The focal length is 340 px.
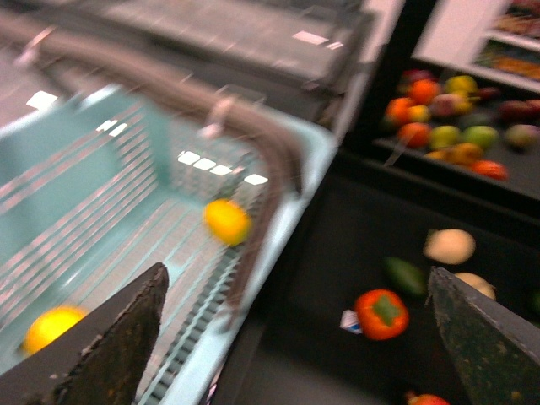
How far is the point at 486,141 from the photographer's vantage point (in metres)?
0.998

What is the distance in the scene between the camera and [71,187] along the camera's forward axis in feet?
1.309

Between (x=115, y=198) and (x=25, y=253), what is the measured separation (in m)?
0.123

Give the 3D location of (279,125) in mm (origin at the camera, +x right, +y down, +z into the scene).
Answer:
(6, -45, 187)

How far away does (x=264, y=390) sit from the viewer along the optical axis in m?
0.522

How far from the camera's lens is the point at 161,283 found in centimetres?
9.2

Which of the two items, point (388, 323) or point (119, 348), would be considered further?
point (388, 323)

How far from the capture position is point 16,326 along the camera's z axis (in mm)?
404

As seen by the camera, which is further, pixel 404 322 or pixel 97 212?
pixel 404 322

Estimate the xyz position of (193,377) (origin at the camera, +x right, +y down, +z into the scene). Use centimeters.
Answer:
(-4.7, 10.5, 20.6)

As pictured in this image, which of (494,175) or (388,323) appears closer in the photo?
(388,323)

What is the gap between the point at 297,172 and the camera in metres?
0.188

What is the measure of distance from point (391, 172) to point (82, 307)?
0.706 meters

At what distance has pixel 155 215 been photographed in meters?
0.540

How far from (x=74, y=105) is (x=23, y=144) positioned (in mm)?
65

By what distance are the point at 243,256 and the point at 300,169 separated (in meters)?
0.072

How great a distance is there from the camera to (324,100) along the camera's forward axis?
32.82 inches

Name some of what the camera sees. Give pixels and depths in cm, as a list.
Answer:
- red-orange persimmon (382, 314): 57.6 cm
- teal basket (126, 194): 47.9 cm
